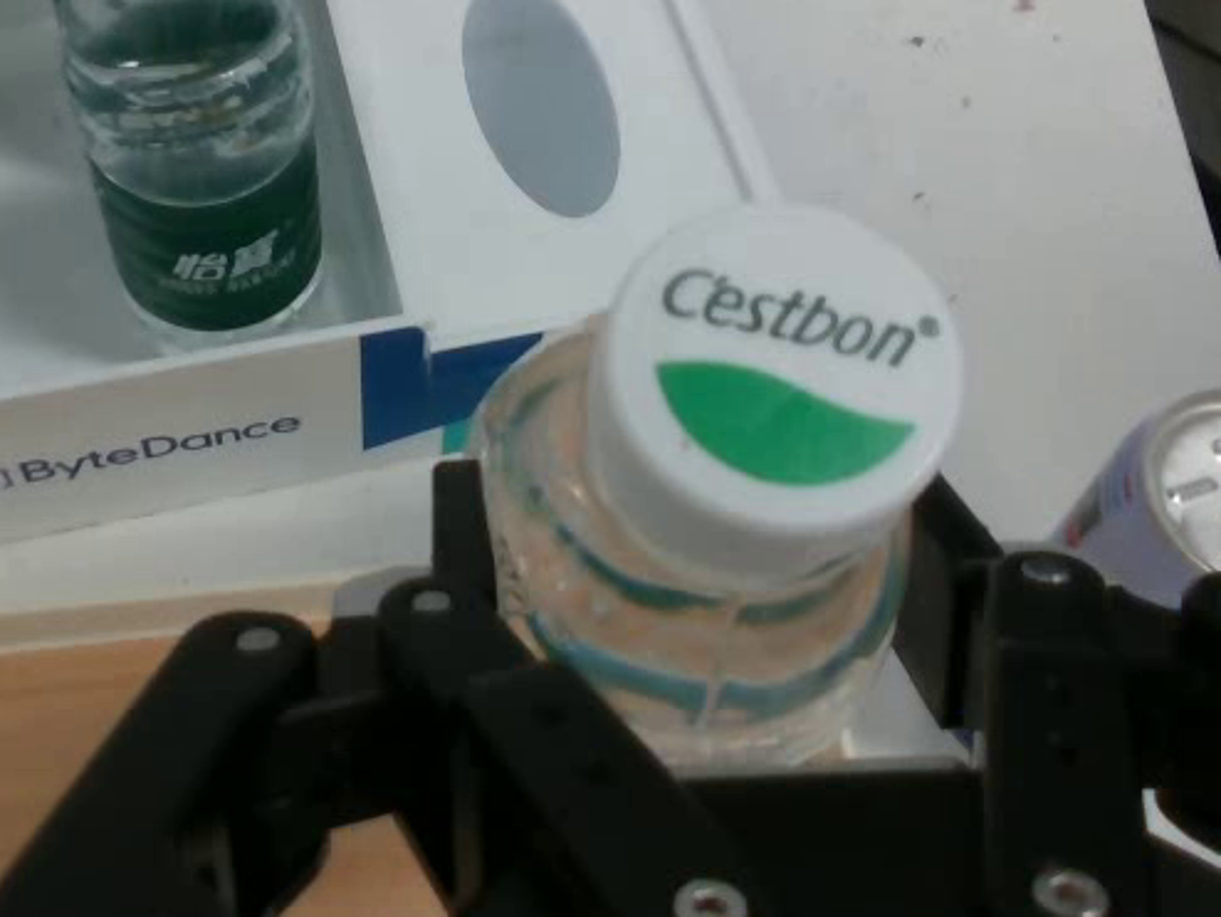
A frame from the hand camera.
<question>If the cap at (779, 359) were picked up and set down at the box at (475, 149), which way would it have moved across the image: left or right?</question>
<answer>Left.</answer>
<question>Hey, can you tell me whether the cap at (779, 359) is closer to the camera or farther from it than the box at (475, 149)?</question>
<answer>Closer.</answer>
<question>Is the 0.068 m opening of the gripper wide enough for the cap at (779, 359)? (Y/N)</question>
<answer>Y.</answer>
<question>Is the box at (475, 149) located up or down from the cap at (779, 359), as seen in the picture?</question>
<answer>Up.</answer>
